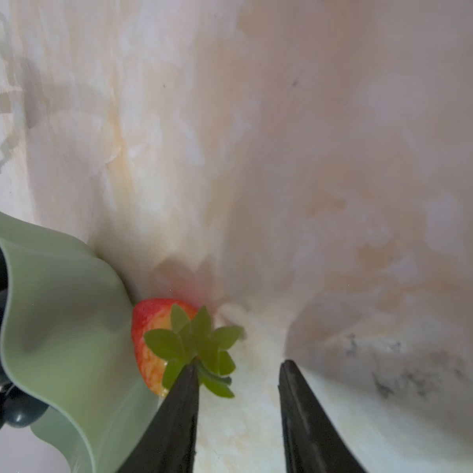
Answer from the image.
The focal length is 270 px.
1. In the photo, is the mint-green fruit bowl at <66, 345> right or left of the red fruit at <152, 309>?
left
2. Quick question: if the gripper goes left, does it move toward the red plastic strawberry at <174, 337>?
Yes.
